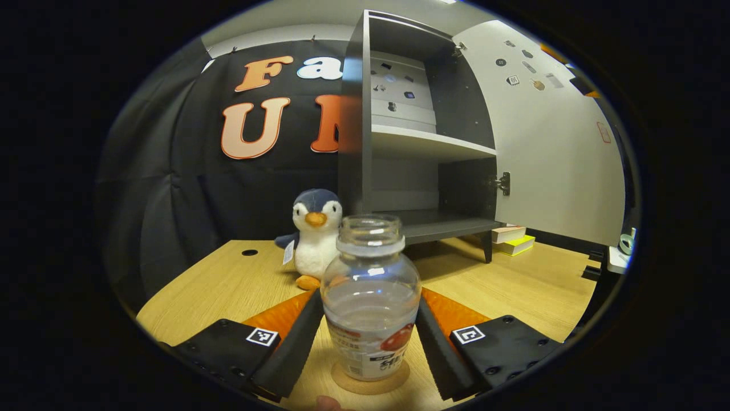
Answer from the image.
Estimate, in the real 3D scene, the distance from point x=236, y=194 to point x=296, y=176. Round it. ~28 cm
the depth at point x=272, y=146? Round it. ~62 cm
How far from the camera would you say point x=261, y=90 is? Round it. ~56 cm
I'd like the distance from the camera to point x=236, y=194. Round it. ~61 cm
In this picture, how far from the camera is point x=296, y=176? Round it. ~66 cm
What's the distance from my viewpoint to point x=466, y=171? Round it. ~47 cm
